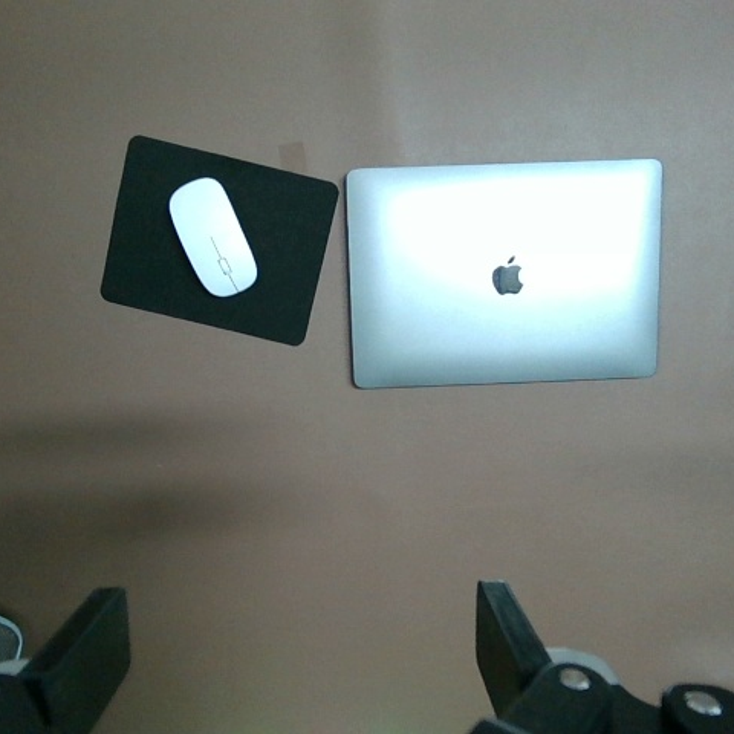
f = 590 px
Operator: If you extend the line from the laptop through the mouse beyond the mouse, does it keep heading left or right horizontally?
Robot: left
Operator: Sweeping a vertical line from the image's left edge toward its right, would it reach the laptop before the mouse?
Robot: no
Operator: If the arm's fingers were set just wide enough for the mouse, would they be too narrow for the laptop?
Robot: yes
